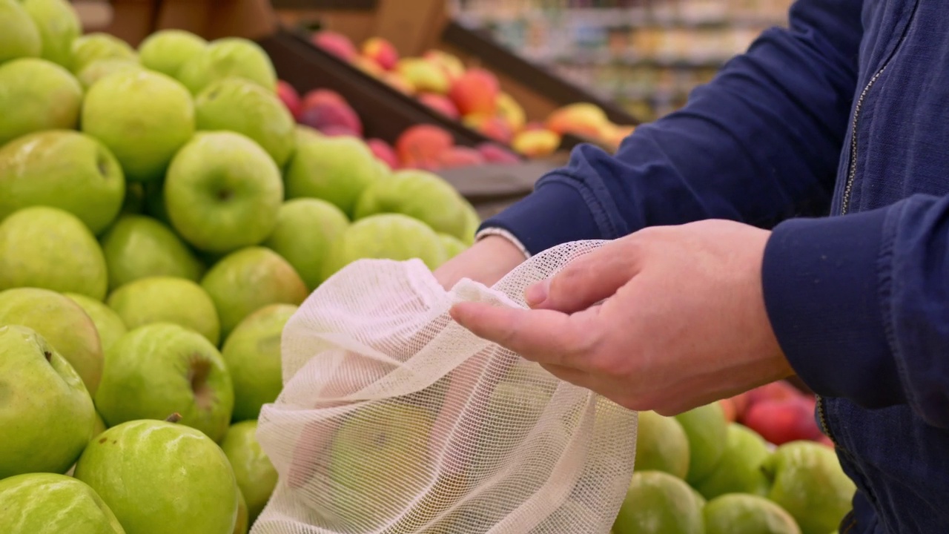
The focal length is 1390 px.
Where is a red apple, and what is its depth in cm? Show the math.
Pixel: (422, 145)
Opposite edges: (396, 153), (451, 136)
Size in pixels = sqrt((451 - 396)^2 + (153 - 136)^2) = 58 px
Actual size ≈ 7.2 cm
Depth = focal length * actual size / size in pixels = 1390 * 7.2 / 58 = 172.6 cm
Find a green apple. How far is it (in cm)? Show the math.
Pixel: (166, 379)
Opposite edges: (105, 368), (233, 392)
Size in pixels = sqrt((233 - 105)^2 + (392 - 368)^2) = 130 px
Actual size ≈ 7.6 cm
Depth = focal length * actual size / size in pixels = 1390 * 7.6 / 130 = 81.3 cm
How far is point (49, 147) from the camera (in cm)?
97.6
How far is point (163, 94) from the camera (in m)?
1.016
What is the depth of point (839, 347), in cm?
57.0
